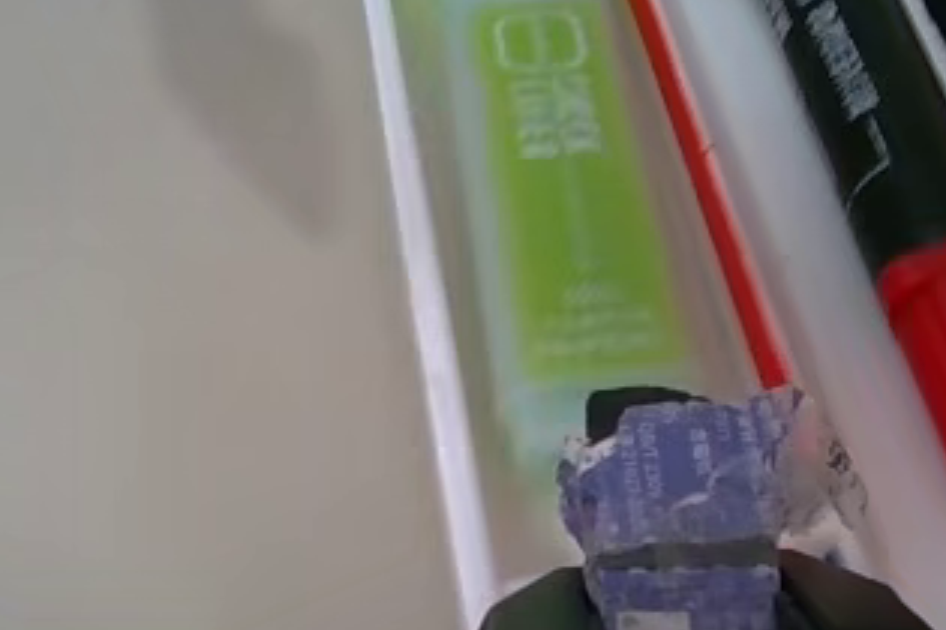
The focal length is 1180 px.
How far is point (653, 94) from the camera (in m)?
0.17
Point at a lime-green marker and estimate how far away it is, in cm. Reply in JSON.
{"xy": [572, 253], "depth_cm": 14.9}
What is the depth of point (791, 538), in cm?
9.6
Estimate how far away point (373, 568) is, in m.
0.14
